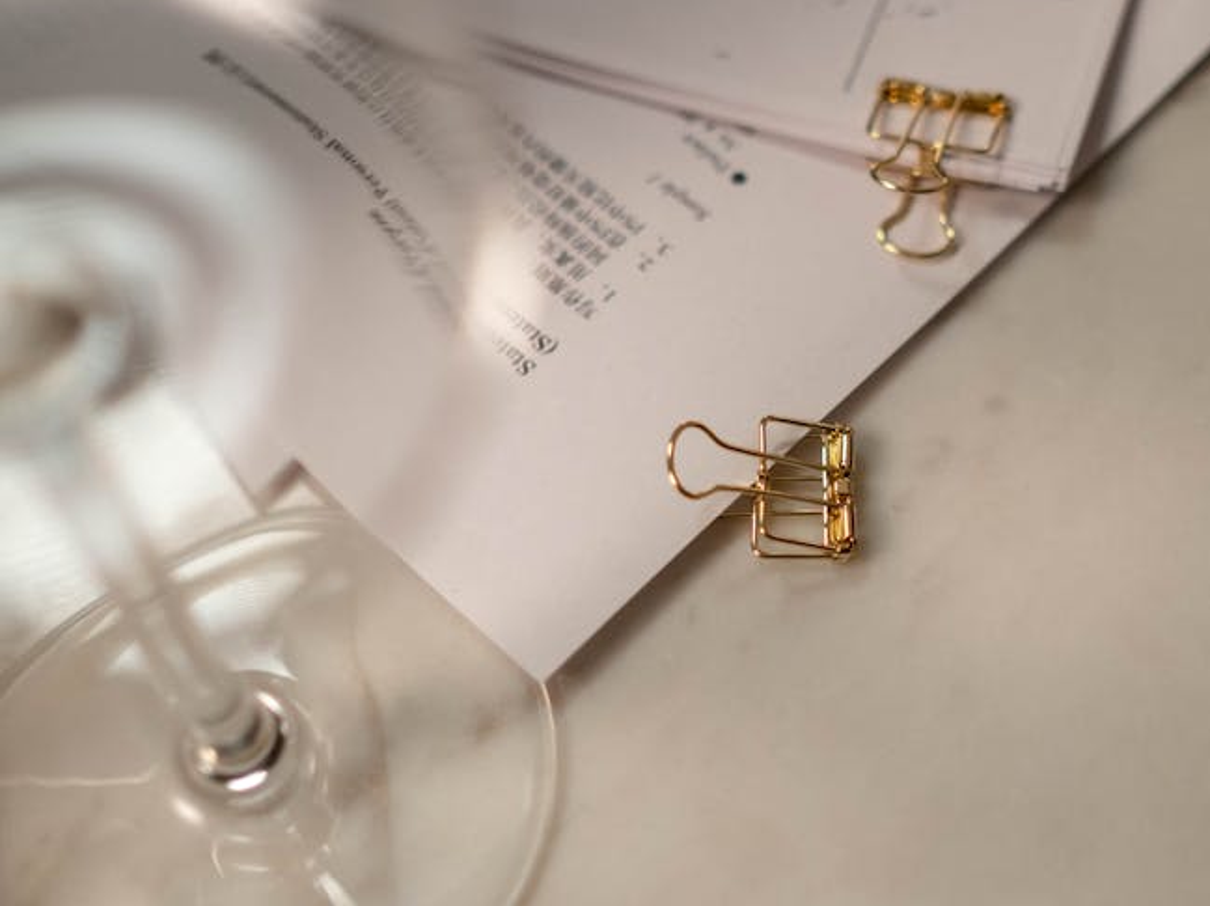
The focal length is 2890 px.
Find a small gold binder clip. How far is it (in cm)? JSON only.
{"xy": [789, 485], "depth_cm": 40.5}
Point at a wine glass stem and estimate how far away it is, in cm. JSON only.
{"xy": [155, 612], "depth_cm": 36.5}
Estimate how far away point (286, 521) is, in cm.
39.9
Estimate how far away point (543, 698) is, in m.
0.390
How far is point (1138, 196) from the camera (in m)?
0.433
